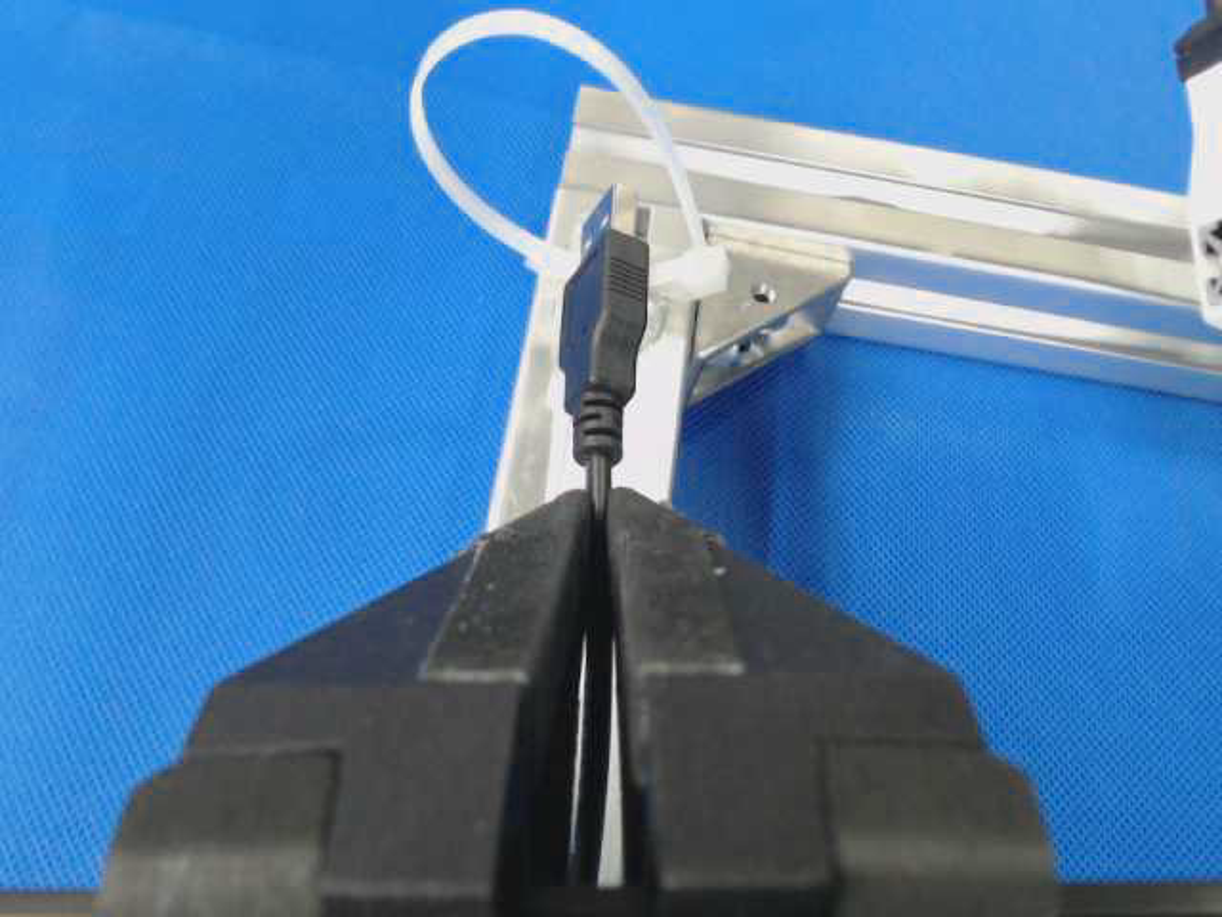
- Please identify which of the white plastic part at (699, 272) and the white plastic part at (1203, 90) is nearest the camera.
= white plastic part at (1203, 90)
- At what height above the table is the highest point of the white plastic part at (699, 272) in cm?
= 8.3
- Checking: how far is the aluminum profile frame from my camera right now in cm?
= 23.3
